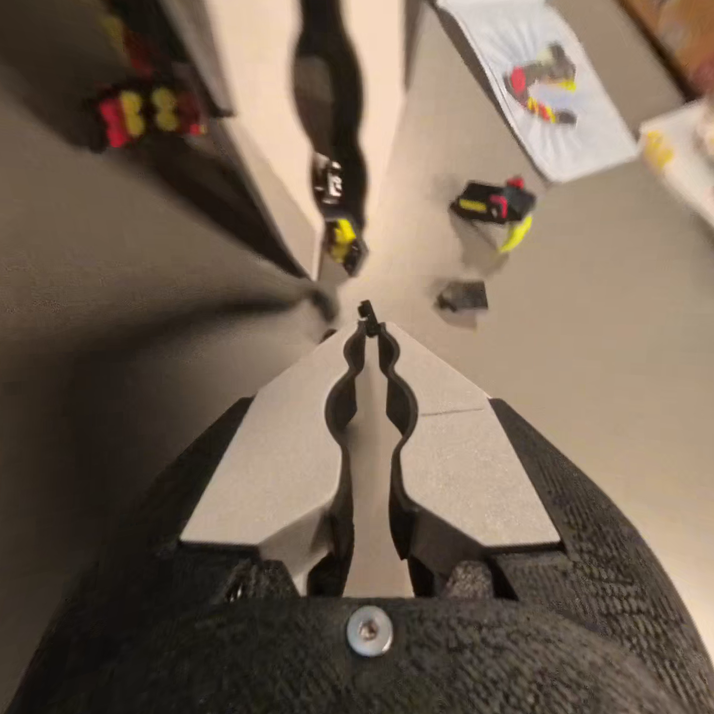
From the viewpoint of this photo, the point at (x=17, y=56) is 15.7 cm away.
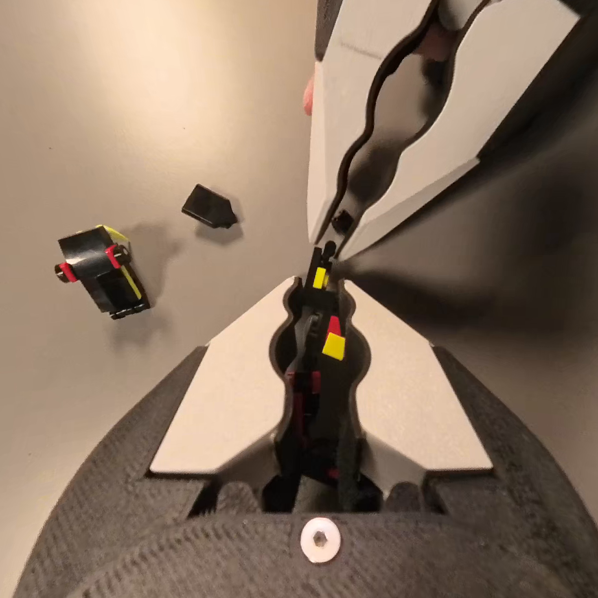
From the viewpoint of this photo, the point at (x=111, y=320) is 15.6 cm away.
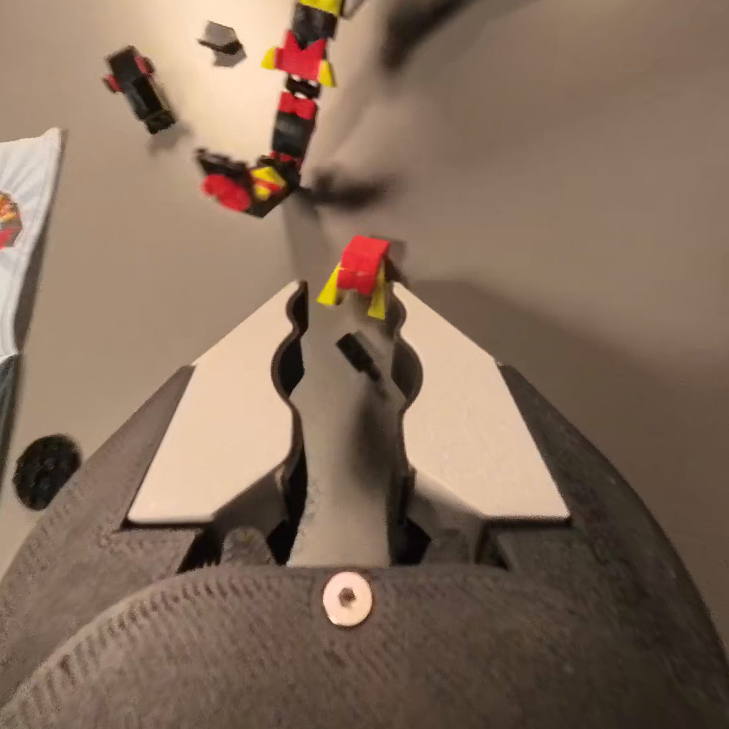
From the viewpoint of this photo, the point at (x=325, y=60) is 14.7 cm away.
